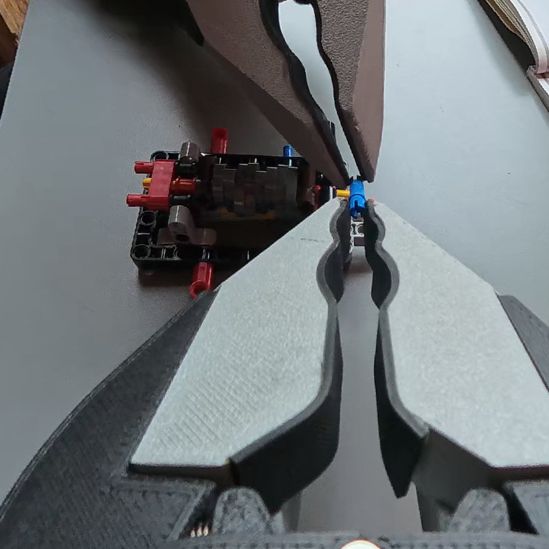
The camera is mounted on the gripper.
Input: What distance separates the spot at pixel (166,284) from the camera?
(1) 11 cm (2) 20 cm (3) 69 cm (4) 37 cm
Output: 2
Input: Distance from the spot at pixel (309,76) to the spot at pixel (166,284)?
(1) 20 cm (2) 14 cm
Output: 2
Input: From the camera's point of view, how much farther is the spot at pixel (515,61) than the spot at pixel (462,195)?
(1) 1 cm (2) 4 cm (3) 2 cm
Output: 2
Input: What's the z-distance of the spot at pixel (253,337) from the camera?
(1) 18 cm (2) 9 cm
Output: 2
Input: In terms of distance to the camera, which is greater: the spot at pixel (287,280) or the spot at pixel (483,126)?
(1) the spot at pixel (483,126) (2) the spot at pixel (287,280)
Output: 1
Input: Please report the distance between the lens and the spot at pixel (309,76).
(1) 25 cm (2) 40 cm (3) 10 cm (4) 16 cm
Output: 1
